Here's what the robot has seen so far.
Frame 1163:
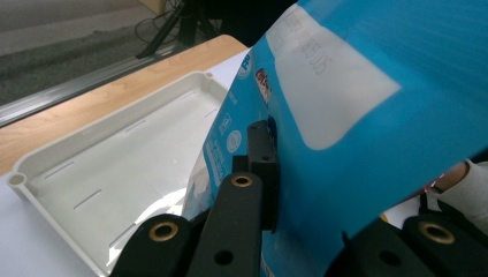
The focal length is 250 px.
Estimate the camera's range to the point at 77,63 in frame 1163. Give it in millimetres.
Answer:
1309mm
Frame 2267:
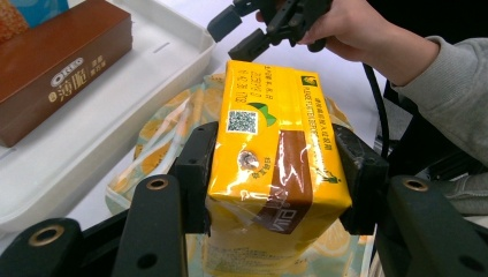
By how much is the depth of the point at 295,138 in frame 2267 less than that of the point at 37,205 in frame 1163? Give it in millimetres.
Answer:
166mm
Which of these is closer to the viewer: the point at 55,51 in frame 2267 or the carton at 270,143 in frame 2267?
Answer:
the carton at 270,143 in frame 2267
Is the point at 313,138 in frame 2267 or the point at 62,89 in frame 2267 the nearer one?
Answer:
the point at 313,138 in frame 2267
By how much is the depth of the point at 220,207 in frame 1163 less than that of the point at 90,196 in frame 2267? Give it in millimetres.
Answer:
167mm
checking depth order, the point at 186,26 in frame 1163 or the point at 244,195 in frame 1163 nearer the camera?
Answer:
the point at 244,195 in frame 1163
